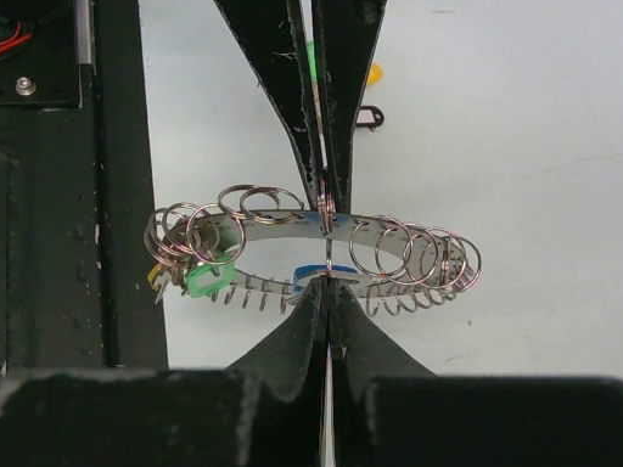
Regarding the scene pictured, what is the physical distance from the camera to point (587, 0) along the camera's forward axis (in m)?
0.575

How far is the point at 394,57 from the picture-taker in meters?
0.482

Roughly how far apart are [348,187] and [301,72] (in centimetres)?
4.6

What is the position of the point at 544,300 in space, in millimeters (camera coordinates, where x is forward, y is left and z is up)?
(428, -215, -62)

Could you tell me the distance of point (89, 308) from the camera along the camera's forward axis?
1.134ft

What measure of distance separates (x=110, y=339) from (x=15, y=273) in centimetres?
8.1

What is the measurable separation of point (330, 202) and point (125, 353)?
0.245m

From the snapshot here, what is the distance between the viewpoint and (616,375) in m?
0.418

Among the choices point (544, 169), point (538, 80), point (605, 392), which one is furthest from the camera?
point (538, 80)

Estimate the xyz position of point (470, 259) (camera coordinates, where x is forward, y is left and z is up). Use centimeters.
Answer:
(42.7, -14.5, -2.4)

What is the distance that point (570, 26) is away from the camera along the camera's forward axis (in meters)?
0.554

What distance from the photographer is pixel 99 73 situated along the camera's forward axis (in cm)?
41.3

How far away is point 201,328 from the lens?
358 mm

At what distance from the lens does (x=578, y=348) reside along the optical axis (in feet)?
1.374

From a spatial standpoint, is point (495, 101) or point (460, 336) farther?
point (495, 101)

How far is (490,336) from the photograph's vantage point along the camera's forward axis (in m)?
0.405

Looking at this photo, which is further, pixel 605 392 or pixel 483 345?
pixel 483 345

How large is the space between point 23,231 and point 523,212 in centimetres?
42.9

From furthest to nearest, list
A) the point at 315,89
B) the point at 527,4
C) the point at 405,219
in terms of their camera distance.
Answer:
the point at 527,4
the point at 405,219
the point at 315,89

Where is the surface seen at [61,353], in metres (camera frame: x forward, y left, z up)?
(0.332, 0.171, -0.082)

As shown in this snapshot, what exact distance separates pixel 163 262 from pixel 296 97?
0.114m

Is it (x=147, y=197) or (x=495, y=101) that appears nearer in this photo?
(x=147, y=197)

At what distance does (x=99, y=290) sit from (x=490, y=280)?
324 millimetres
